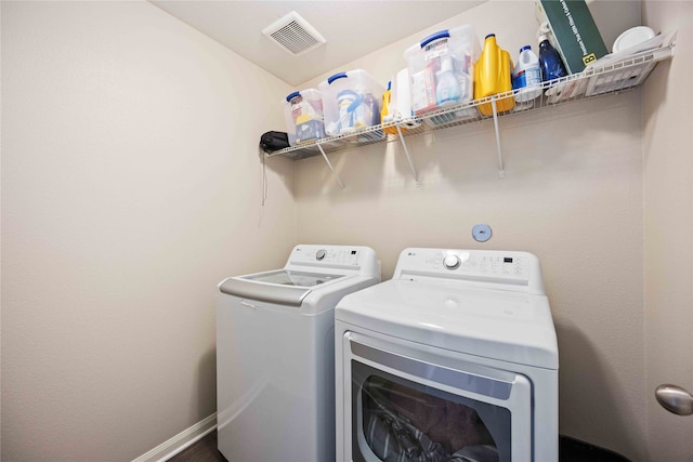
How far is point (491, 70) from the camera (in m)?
1.17
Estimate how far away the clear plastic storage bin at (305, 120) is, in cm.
173.1
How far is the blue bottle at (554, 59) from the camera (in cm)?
112.6
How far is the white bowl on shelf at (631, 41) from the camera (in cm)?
99.2
